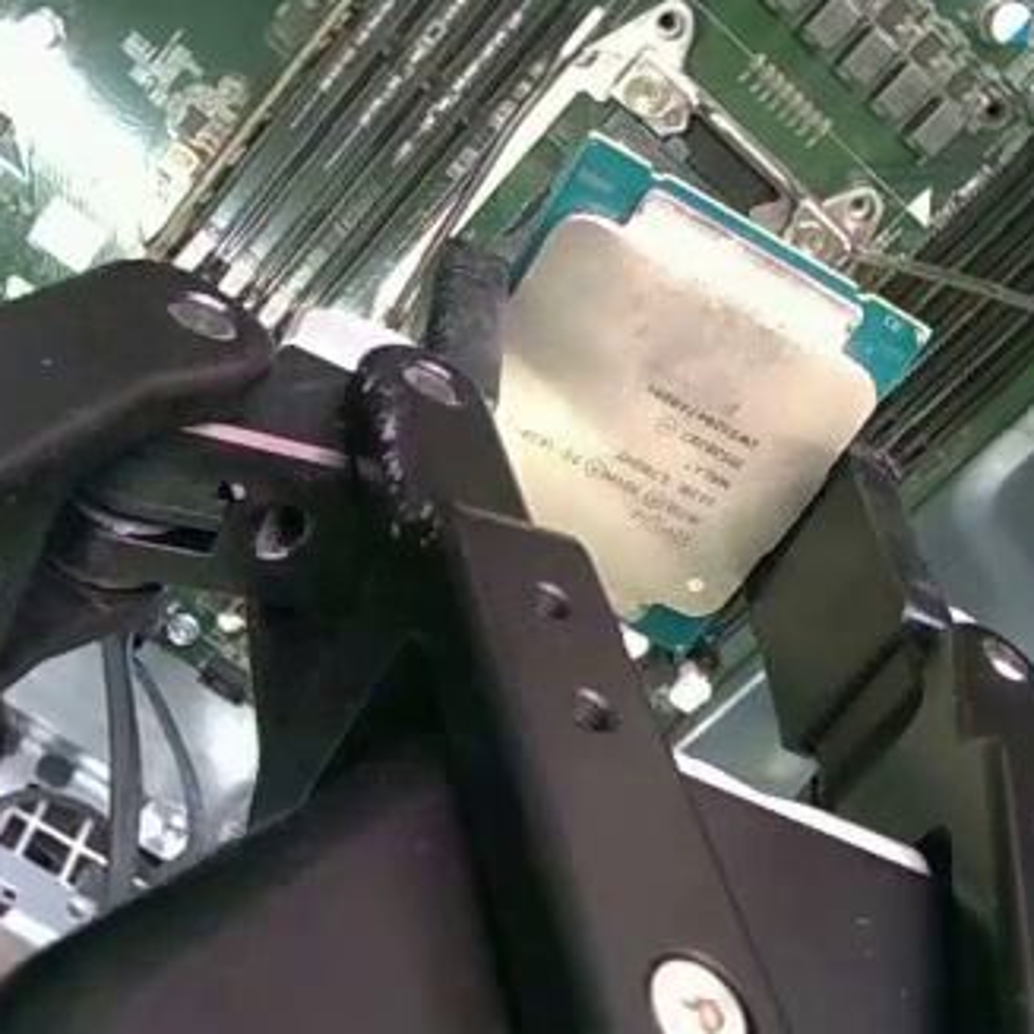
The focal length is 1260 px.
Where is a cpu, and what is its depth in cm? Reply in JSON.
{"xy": [684, 400], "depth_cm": 14.1}
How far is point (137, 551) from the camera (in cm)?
10.0
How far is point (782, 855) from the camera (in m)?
0.086
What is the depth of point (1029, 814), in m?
0.094
